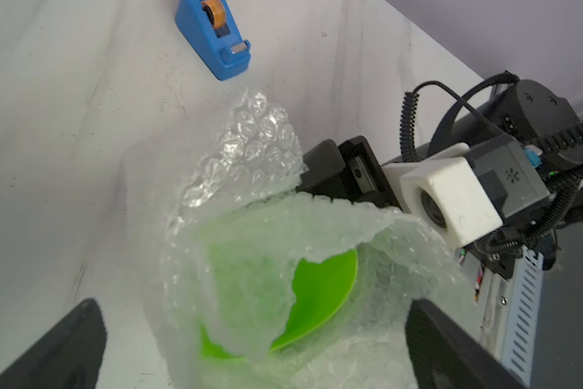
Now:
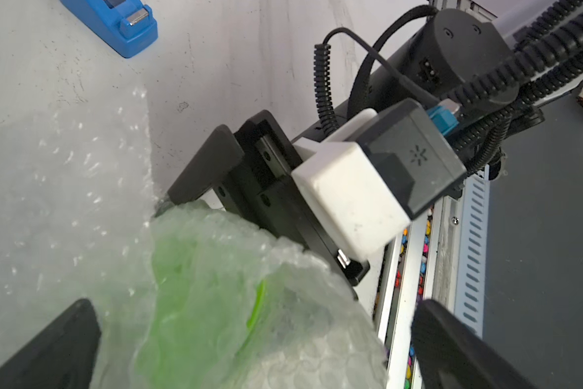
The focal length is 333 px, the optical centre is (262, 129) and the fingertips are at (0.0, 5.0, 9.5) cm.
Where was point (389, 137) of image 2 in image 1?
[490, 158]
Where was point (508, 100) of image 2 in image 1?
[580, 160]
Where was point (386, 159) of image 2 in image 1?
[486, 173]
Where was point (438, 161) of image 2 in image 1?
[527, 183]
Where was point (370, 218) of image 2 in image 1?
[472, 213]
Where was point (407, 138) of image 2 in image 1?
[504, 161]
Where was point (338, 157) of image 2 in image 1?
[449, 165]
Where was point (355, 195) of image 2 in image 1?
[461, 194]
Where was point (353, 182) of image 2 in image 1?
[461, 184]
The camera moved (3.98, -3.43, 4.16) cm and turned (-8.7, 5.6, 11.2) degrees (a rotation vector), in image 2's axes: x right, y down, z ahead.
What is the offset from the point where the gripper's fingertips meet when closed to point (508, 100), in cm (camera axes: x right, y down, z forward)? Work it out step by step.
Match in image 1: (580, 160)
Lens distortion: small, but non-square pixels can throw off triangulation
Depth: about 17.9 cm
Right of the camera = (x - centre x) * depth / focal length = (508 - 262) * 17.9 / 333 = 13.2 cm
Down from the camera = (y - centre y) * depth / focal length = (100 - 129) * 17.9 / 333 = -1.6 cm
From the fingertips = (right, down, depth) - fingertips = (13.2, -1.6, 17.9) - (0.0, 5.0, 9.5) = (13.2, -6.6, 8.4) cm
Between the fingers? no
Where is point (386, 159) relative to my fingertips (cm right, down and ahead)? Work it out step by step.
Match in image 1: (486, 173)
Lens distortion: small
Without the rotation = (486, 173) rotated by (8.7, -5.6, -11.2) degrees = (441, 83)
Disparity in y = 83 - 159 = -76 px
Pixels from centre = 83 - 129 = -46 px
Depth = (focal length * move down - pixels from centre * move ahead) / disparity = (333 * (-3.43) - (-46) * 4.16) / (-76) = (-1142.19 - (-191.36)) / (-76) = -950.83 / (-76) = 12.5 cm
Right of the camera = (x - centre x) * depth / focal length = (386 - 262) * 12.5 / 333 = 4.7 cm
Down from the camera = (y - centre y) * depth / focal length = (159 - 129) * 12.5 / 333 = 1.1 cm
From the fingertips = (right, down, depth) - fingertips = (4.7, 1.1, 12.5) - (0.0, 5.0, 9.5) = (4.7, -3.9, 3.0) cm
Between the fingers? no
